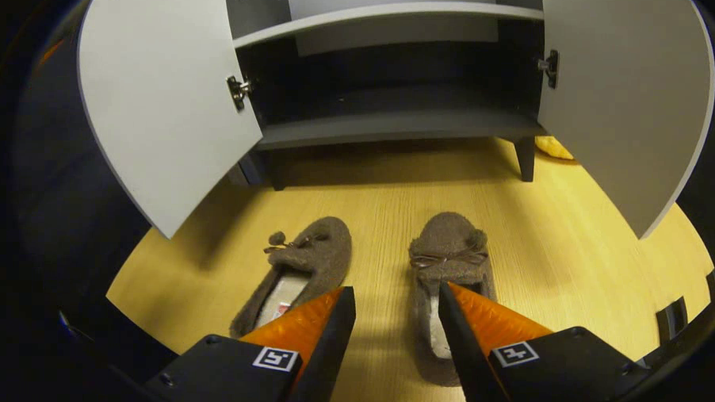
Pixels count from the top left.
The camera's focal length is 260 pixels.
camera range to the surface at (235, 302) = 29 centimeters
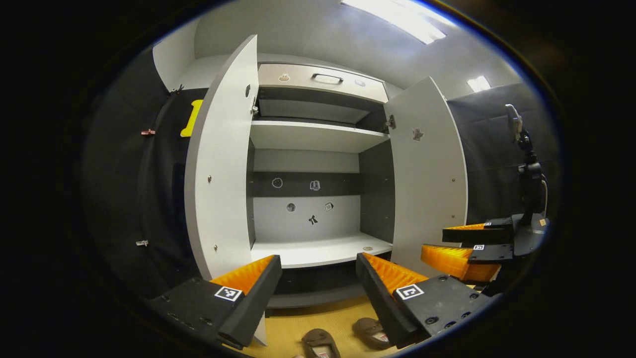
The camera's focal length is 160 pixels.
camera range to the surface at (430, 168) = 35 centimeters
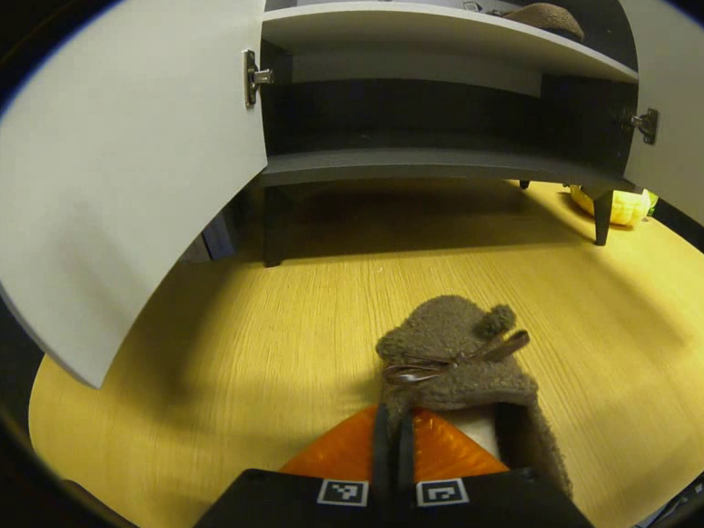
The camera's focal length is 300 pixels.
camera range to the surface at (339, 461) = 8 centimeters
